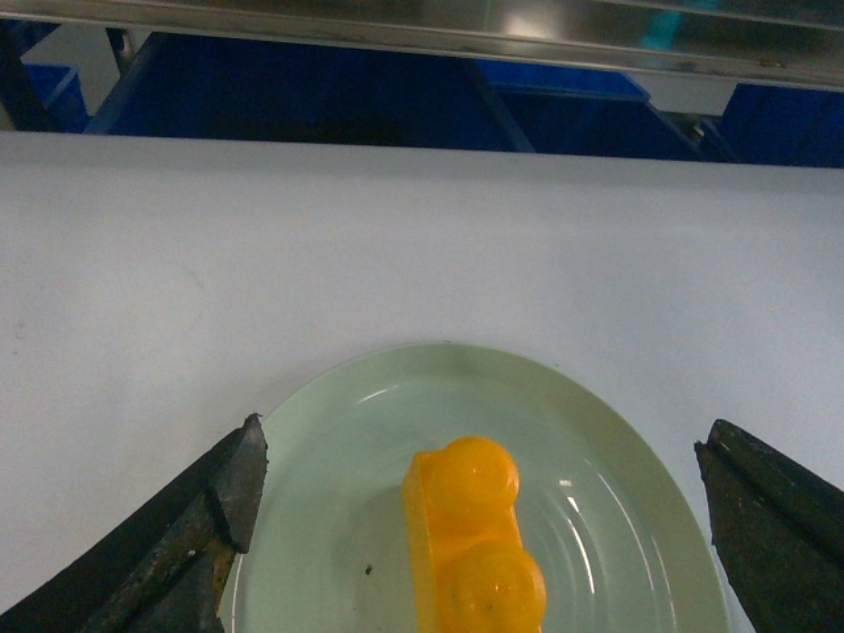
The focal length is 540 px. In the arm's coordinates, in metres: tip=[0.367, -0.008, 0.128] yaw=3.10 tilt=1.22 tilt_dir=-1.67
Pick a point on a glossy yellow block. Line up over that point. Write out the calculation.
Glossy yellow block: at (479, 583)
Where the gripper would land: (435, 558)
Error right in the image ≈ 0.011 m
Error up in the image ≈ -0.008 m
Image right, in the arm's axes = (cos(yaw), sin(yaw)) = (cos(3.10), sin(3.10)) = (-0.999, 0.042)
Image up, in the arm's axes = (-sin(yaw), cos(yaw)) = (-0.042, -0.999)
Move = error right · image right + error up · image up = 0.011 · (-0.999, 0.042) + (-0.008) · (-0.042, -0.999) = (-0.011, 0.008) m
Goal = tip + move = (0.367, -0.008) + (-0.011, 0.008) = (0.356, 0.000) m
Length of the move = √((-0.011)² + 0.008²) = 0.014 m
Lined up to begin with (within 0.02 m)? 0.014 < 0.02, so yes
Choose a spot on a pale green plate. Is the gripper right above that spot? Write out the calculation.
Pale green plate: at (611, 533)
Where the gripper would land: (435, 558)
Error right in the image ≈ 0.077 m
Error up in the image ≈ 0.024 m
Image right, in the arm's axes = (cos(yaw), sin(yaw)) = (cos(3.10), sin(3.10)) = (-0.999, 0.042)
Image up, in the arm's axes = (-sin(yaw), cos(yaw)) = (-0.042, -0.999)
Move = error right · image right + error up · image up = 0.077 · (-0.999, 0.042) + 0.024 · (-0.042, -0.999) = (-0.078, -0.021) m
Goal = tip + move = (0.367, -0.008) + (-0.078, -0.021) = (0.289, -0.029) m
Length of the move = √((-0.078)² + (-0.021)²) = 0.081 m
Lined up (within 0.02 m)? 0.081 ≥ 0.02, so no
